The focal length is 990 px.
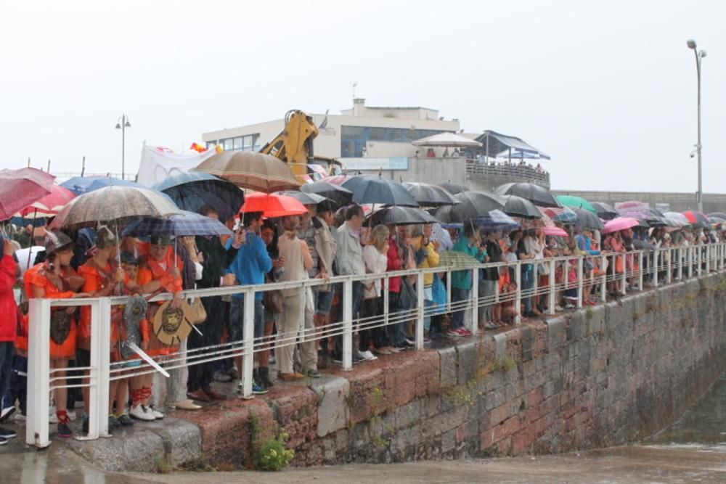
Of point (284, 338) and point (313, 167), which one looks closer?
point (284, 338)

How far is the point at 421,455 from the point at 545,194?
749cm

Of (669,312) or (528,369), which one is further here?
(669,312)

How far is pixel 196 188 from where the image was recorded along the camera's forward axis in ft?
29.0

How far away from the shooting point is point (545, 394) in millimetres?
13977

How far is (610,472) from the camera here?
9.91 meters

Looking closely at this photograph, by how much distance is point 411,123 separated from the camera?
55.8 meters

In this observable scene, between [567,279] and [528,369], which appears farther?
[567,279]

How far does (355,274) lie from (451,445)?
2328mm

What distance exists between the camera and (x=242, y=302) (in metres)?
8.42

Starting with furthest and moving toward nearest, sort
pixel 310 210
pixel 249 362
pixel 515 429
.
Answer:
1. pixel 515 429
2. pixel 310 210
3. pixel 249 362

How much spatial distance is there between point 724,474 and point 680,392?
42.9 feet

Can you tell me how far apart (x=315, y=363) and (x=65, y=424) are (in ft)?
9.69

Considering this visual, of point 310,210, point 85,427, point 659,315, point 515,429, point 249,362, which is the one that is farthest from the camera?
point 659,315

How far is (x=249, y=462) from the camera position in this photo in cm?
749

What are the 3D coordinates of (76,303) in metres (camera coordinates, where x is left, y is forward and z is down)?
(1.89, 6.51, 0.41)

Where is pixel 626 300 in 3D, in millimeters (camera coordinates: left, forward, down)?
(-5012, 18797, 1106)

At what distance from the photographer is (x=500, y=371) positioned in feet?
40.7

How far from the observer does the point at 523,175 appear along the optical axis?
46.8m

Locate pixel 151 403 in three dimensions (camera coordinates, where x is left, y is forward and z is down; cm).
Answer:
(161, 750, 123)

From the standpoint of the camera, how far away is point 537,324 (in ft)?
46.1

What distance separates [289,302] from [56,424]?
258 centimetres

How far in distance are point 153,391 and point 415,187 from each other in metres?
5.73
